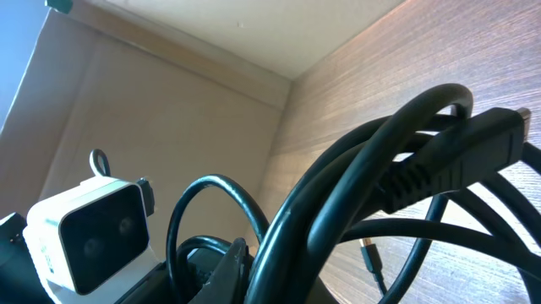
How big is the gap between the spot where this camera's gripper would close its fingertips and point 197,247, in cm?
7.6

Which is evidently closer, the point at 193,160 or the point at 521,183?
the point at 521,183

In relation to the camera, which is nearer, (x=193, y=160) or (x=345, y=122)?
(x=345, y=122)

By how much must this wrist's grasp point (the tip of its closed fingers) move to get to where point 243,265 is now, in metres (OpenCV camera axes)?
(-0.006, -0.005, -0.023)

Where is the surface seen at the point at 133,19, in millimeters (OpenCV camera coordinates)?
(-407, -401, 823)

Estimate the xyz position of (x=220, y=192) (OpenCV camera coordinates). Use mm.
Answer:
(-149, 131, 865)

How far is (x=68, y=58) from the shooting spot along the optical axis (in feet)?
2.62

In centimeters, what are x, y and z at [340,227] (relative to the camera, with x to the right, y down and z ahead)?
(1.6, 1.7, 6.0)

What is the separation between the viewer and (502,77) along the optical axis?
274 mm

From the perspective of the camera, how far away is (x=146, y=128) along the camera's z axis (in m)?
0.84

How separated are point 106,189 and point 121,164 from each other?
2.532ft

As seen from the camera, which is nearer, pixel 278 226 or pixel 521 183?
pixel 278 226

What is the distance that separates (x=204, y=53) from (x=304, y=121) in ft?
1.31

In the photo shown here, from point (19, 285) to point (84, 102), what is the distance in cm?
79.0

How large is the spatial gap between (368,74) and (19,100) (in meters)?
0.93

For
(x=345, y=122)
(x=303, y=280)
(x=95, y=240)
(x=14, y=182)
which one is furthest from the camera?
(x=14, y=182)

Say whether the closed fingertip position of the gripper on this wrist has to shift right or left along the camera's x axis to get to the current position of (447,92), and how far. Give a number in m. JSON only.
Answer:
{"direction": "right", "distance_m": 0.053}

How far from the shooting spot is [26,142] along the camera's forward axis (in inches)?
30.29

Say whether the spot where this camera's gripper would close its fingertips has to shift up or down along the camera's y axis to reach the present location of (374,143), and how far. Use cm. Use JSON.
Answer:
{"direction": "up", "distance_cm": 3.7}

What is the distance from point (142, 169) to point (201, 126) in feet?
0.73

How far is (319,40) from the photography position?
67.9 centimetres

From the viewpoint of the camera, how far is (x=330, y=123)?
1.926ft

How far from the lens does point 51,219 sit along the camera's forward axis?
0.388 ft

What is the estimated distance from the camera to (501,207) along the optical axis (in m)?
0.23

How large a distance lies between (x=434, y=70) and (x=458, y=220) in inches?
7.93

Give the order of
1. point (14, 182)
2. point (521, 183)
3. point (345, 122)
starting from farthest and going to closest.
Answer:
point (14, 182), point (345, 122), point (521, 183)

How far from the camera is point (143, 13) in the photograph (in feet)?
2.67
